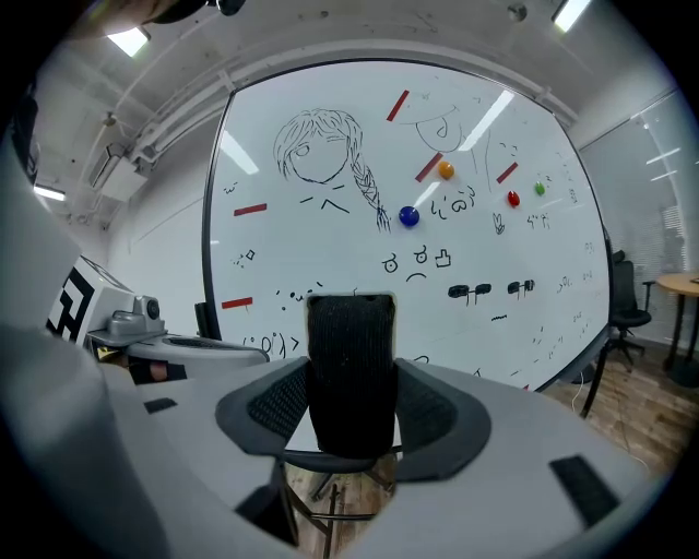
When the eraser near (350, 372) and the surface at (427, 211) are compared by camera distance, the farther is the surface at (427, 211).
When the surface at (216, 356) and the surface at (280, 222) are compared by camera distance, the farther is the surface at (280, 222).
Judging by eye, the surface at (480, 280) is 22.0 centimetres from the camera.
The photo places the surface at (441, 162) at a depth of 21.8 centimetres.
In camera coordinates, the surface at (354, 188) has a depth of 22.8 centimetres.
